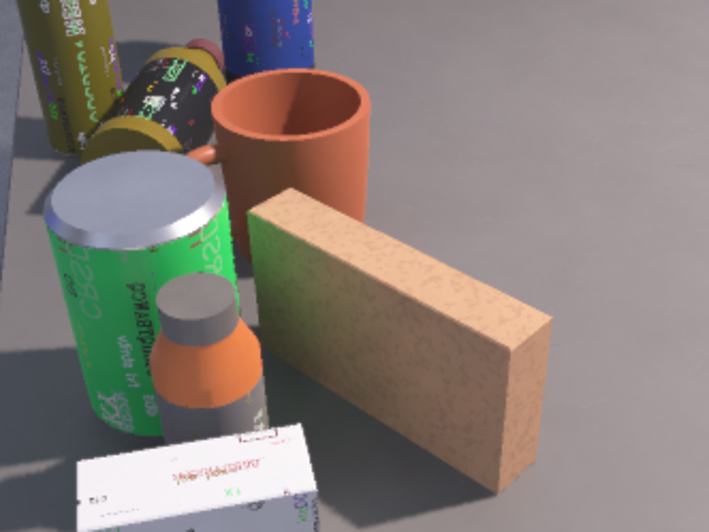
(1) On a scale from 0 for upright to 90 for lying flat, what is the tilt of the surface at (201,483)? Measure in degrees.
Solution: 90°.
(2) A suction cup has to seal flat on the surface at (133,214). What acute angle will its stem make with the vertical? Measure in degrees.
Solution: 0°.
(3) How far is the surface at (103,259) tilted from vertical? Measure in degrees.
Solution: 1°.
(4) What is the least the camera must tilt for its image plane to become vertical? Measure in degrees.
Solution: 35°.
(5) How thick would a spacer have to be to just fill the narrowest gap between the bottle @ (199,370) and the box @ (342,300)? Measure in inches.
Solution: 1.8 in.
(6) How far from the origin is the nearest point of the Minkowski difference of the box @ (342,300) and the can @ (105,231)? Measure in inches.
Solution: 0.5 in.
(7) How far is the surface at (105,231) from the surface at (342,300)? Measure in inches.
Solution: 4.1 in.
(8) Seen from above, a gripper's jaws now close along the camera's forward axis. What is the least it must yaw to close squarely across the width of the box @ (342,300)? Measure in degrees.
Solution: 44°.
